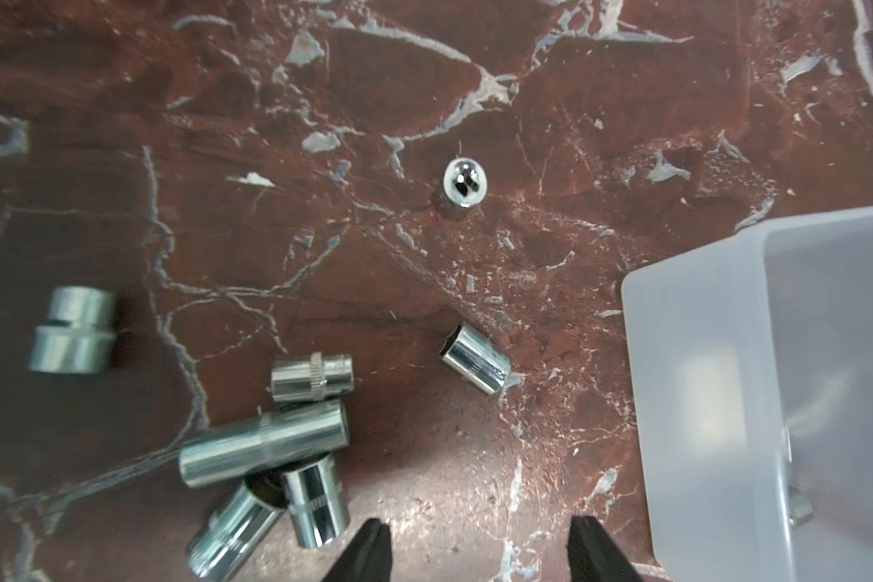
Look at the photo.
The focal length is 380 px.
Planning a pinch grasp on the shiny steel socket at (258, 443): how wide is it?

0.016 m

